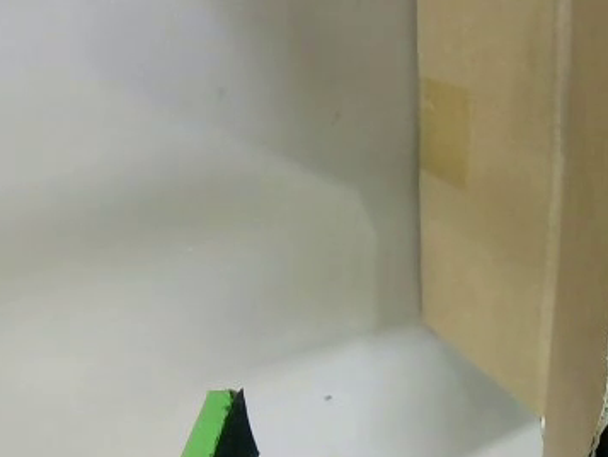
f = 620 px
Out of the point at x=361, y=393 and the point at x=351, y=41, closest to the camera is the point at x=351, y=41.
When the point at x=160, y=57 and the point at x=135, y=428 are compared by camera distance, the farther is the point at x=135, y=428.
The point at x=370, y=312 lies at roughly 0.333 metres from the camera.
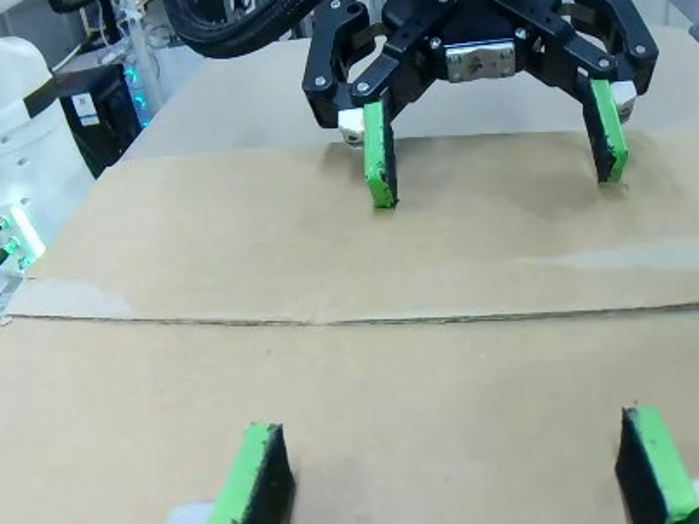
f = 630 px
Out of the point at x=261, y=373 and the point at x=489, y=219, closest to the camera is the point at x=261, y=373.
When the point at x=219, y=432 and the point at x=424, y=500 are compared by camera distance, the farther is the point at x=219, y=432.
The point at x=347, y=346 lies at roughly 0.180 metres from the camera.
